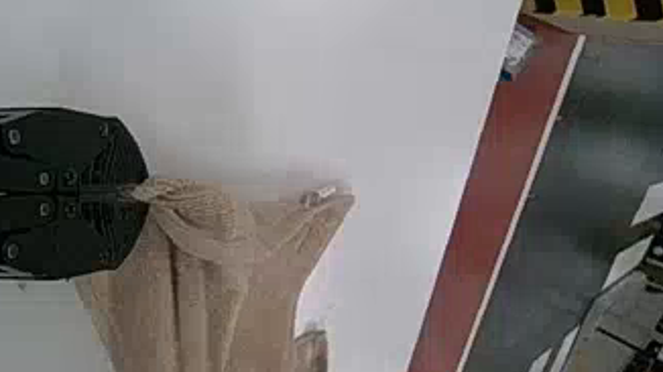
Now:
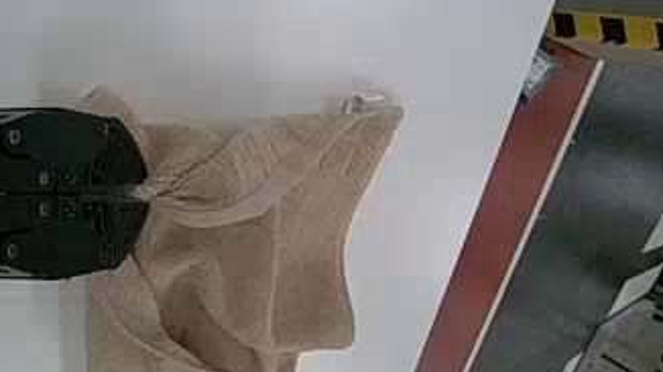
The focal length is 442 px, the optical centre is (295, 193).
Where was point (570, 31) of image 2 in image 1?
[550, 6]
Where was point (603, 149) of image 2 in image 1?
[588, 124]
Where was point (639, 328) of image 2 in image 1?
[632, 300]
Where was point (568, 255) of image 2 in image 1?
[560, 231]
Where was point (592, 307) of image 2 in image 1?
[586, 283]
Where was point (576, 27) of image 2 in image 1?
[556, 2]
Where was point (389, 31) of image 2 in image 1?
out of view
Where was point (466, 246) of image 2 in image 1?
[460, 228]
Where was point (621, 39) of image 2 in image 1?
[600, 12]
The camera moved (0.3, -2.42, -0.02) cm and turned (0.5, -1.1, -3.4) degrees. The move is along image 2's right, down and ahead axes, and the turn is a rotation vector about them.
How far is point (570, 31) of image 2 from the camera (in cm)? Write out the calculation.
Same point in image 1: (550, 6)
Lens distortion: small
Corrected for the turn = (550, 6) rotated by (-0.5, 1.1, 3.4) degrees = (571, 24)
Parallax in y = 24 - 31 = -7 px, too small to triangulate
Depth ≈ 186.4 cm
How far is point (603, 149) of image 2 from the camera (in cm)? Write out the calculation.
Same point in image 1: (588, 124)
Lens distortion: small
Corrected for the turn = (588, 124) rotated by (-0.5, 1.1, 3.4) degrees = (604, 145)
Parallax in y = 145 - 149 = -4 px, too small to triangulate
Depth ≈ 319.2 cm
